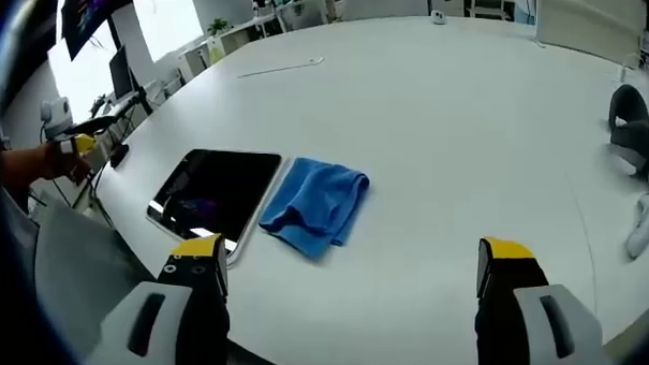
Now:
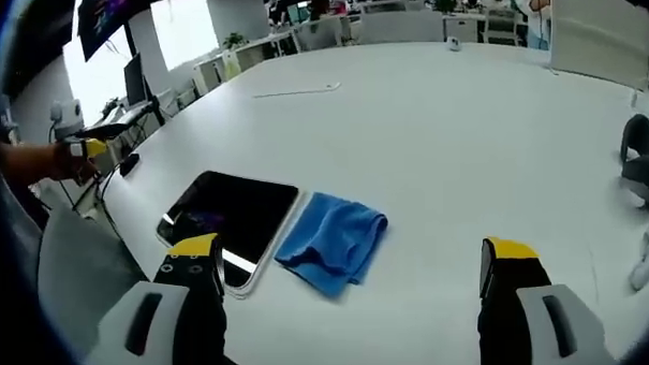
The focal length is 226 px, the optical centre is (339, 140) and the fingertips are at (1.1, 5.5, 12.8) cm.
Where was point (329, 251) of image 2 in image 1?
[310, 211]
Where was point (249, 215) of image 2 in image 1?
[234, 186]
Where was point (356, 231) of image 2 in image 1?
[338, 192]
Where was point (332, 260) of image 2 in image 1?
[312, 220]
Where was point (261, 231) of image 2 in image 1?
[246, 202]
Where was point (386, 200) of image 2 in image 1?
[371, 165]
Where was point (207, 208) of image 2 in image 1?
[197, 192]
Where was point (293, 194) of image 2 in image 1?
[276, 162]
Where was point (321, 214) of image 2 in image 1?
[302, 176]
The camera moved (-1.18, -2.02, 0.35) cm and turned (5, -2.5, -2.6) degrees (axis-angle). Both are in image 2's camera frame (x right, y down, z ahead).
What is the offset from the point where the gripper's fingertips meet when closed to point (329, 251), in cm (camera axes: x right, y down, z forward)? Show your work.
Match in image 1: (310, 211)
Lens distortion: too large to triangulate
Depth ≈ 19.3 cm
Right of the camera ≈ -0.9 cm
Down from the camera ≈ 10.4 cm
Offset = (right, down, depth) − fingertips = (-0.9, 10.4, 19.3) − (1.1, 5.5, 12.8) = (-2.0, 4.9, 6.5) cm
Between the fingers? no
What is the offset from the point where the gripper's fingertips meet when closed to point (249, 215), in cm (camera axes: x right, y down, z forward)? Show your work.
Match in image 1: (234, 186)
Lens distortion: too large to triangulate
Depth ≈ 26.4 cm
Right of the camera ≈ -11.7 cm
Down from the camera ≈ 9.7 cm
Offset = (right, down, depth) − fingertips = (-11.7, 9.7, 26.4) − (1.1, 5.5, 12.8) = (-12.8, 4.2, 13.6) cm
Between the fingers? no
